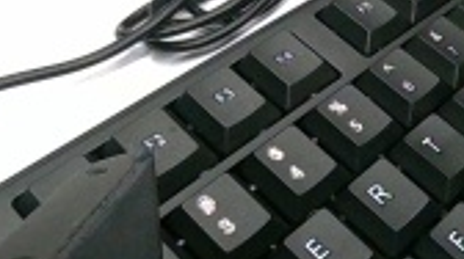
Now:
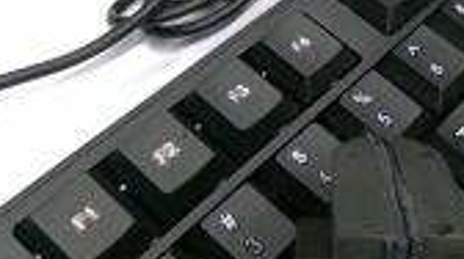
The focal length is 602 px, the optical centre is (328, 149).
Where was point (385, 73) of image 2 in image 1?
[361, 87]
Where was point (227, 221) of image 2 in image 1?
[205, 205]
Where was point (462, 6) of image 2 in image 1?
[436, 34]
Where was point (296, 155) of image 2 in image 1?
[273, 152]
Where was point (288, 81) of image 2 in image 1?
[271, 88]
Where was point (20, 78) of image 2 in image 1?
[32, 77]
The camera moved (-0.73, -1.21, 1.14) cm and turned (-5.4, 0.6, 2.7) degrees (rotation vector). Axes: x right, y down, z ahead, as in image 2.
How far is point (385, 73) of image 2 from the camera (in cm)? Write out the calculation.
Same point in image 1: (361, 87)
Lens distortion: small
Corrected for the turn = (361, 87) rotated by (5.4, -0.6, -2.7) degrees = (351, 28)
Parallax in y = 28 - 73 = -45 px
Pixels from centre = 28 - 149 = -121 px
Depth = (focal length × move down - pixels from centre × move ahead) / parallax = (602 × (-1.21) - (-121) × 1.14) / (-45) = (-728.42 - (-137.94)) / (-45) = -590.48 / (-45) = 13.1 cm
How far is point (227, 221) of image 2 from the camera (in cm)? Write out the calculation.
Same point in image 1: (205, 205)
Lens distortion: small
Corrected for the turn = (205, 205) rotated by (5.4, -0.6, -2.7) degrees = (200, 154)
Parallax in y = 154 - 221 = -67 px
Pixels from centre = 154 - 149 = 5 px
Depth = (focal length × move down - pixels from centre × move ahead) / parallax = (602 × (-1.21) - 5 × 1.14) / (-67) = (-728.42 - 5.7) / (-67) = -734.12 / (-67) = 11.0 cm
